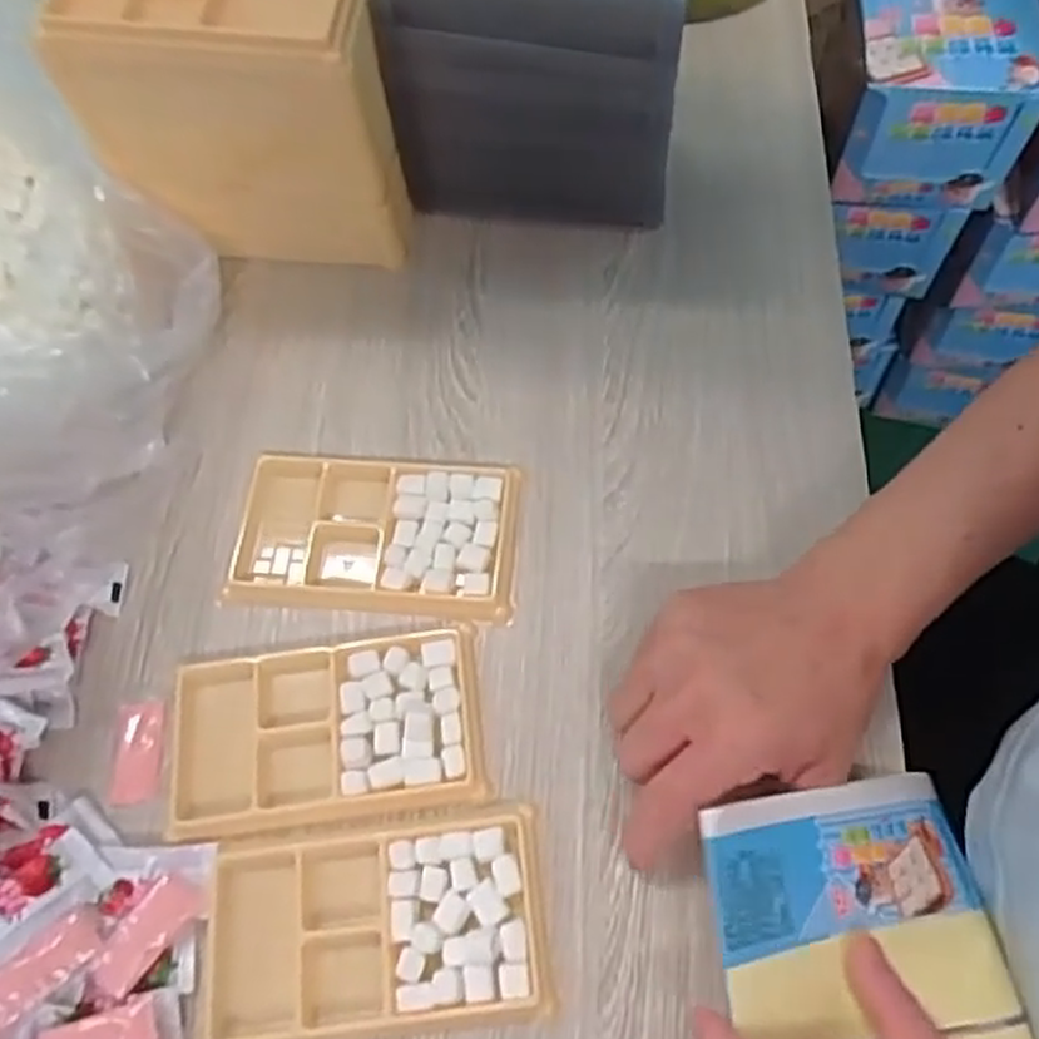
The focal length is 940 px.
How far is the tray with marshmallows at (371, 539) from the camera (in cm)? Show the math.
Edge pixels: (239, 526), (515, 547)
True size ≈ 13.2 cm
Apparent size = √((515 - 239)² + (547 - 526)²) = 277 px
Depth = focal length · true size / apparent size = 940 · 13.2 / 277 = 44.8 cm
